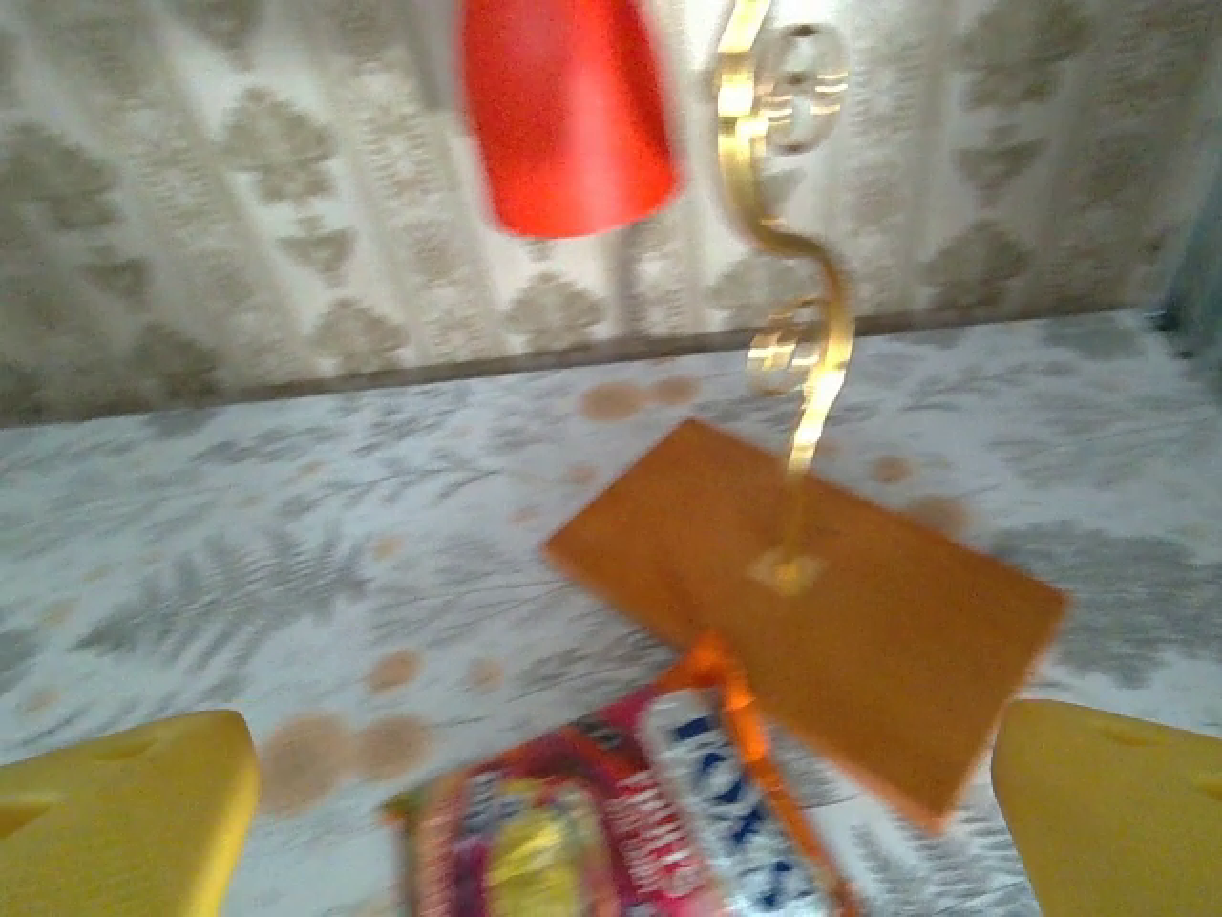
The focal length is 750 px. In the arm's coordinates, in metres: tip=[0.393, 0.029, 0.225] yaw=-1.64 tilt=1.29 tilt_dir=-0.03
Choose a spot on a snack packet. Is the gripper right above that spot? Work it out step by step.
Snack packet: at (646, 810)
Going straight down, the gripper lands: below the image
Error right in the image ≈ -0.015 m
Error up in the image ≈ 0.068 m
Image right, in the arm's axes = (cos(yaw), sin(yaw)) = (cos(-1.64), sin(-1.64)) = (-0.069, -0.998)
Image up, in the arm's axes = (-sin(yaw), cos(yaw)) = (0.998, -0.069)
Move = error right × image right + error up × image up = -0.015 × (-0.069, -0.998) + 0.068 × (0.998, -0.069) = (0.069, 0.010) m
Target = tip + move = (0.393, 0.029) + (0.069, 0.010) = (0.462, 0.039) m
Distance to move = √(0.069² + 0.010²) = 0.070 m
Lined up (within 0.02 m)? 0.070 ≥ 0.02, so no
